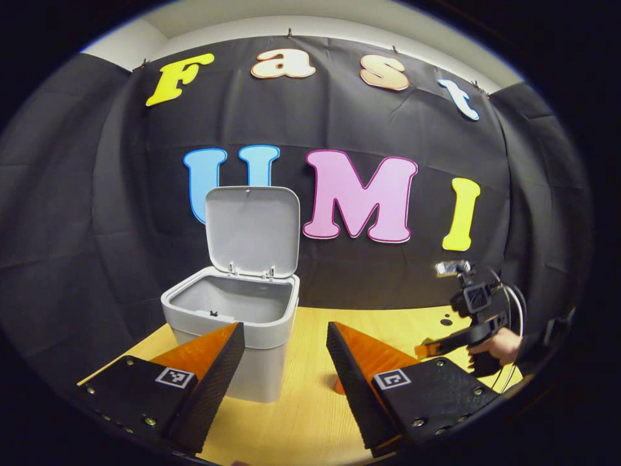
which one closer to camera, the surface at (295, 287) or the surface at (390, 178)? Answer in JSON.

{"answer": "surface at (295, 287)"}

